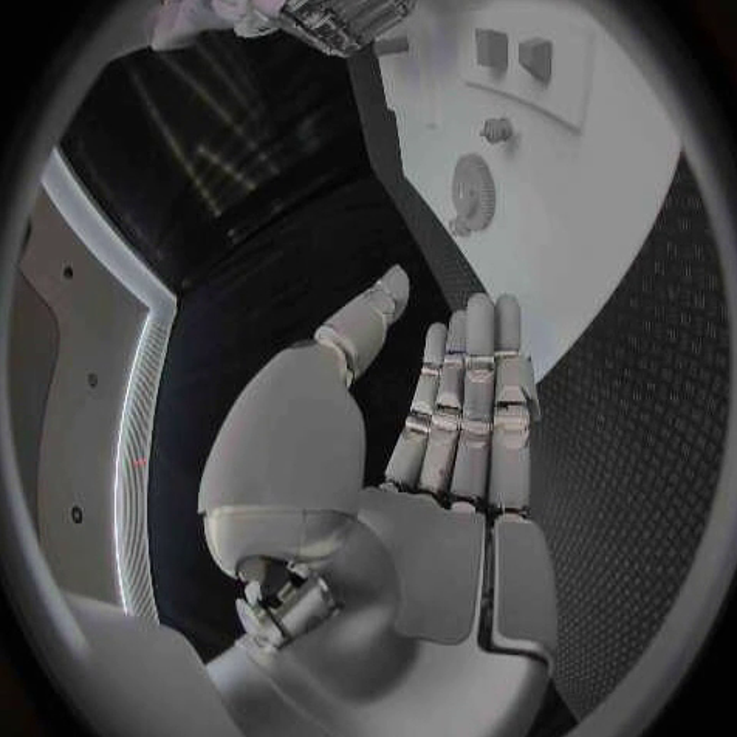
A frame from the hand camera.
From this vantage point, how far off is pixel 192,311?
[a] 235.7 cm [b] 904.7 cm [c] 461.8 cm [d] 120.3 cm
[d]
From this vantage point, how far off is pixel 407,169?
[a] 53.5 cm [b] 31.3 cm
[b]
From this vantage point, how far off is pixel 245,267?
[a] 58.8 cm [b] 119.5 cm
[b]
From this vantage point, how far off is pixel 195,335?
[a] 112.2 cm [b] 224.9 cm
[a]
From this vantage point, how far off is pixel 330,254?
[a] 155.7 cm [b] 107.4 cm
[b]
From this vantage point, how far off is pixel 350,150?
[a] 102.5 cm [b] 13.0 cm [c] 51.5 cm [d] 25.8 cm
[a]
